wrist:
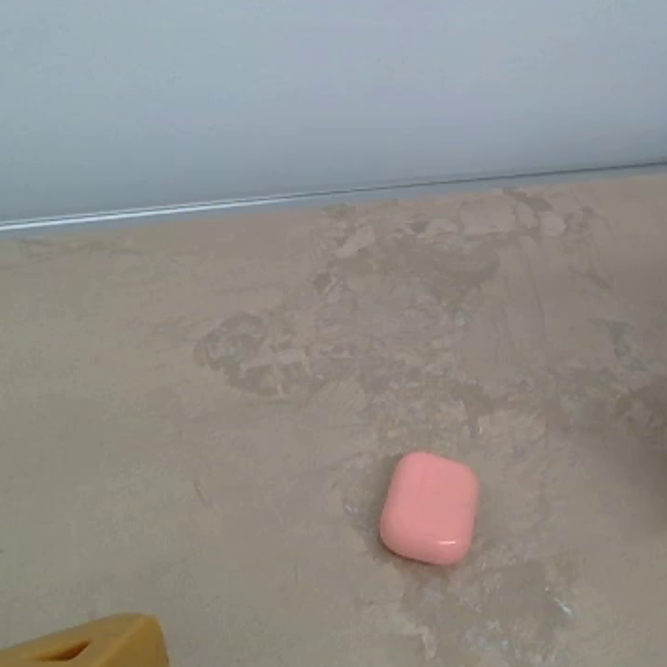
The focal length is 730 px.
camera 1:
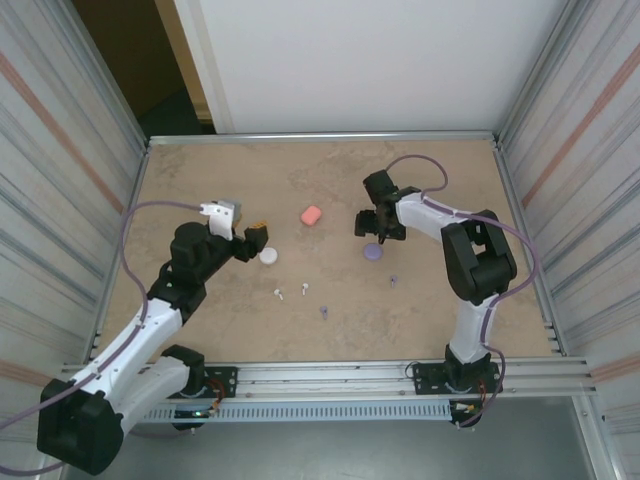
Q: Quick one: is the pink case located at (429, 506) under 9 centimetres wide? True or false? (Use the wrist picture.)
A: True.
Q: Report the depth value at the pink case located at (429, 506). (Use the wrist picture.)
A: About 35.2 centimetres from the camera.
